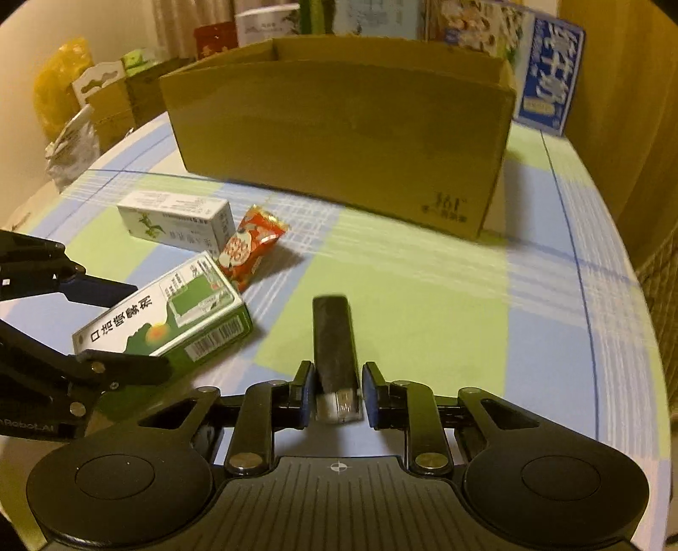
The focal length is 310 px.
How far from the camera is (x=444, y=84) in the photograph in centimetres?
16.0

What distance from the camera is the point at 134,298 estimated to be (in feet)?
0.565

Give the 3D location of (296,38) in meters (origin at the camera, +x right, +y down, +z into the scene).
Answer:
(-0.058, -0.361, 0.340)

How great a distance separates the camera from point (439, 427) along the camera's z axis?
0.230ft

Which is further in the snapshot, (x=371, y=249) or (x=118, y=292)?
(x=371, y=249)

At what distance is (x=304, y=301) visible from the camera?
0.212m

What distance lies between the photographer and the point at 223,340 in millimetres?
180

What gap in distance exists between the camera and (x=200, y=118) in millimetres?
263

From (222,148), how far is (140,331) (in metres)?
0.212

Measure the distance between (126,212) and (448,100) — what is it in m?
0.286

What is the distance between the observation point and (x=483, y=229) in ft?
0.838

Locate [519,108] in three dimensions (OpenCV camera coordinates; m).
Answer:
(0.319, -0.324, 0.420)

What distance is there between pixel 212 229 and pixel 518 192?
0.306 metres

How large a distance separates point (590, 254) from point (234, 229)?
33.2cm

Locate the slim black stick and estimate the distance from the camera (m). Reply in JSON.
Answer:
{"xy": [334, 339], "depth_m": 0.177}

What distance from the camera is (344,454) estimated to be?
5.78 inches

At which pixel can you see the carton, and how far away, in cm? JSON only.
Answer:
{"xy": [170, 314], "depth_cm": 16.6}

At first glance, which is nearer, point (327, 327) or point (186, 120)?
point (327, 327)

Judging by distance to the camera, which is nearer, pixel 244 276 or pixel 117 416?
pixel 117 416
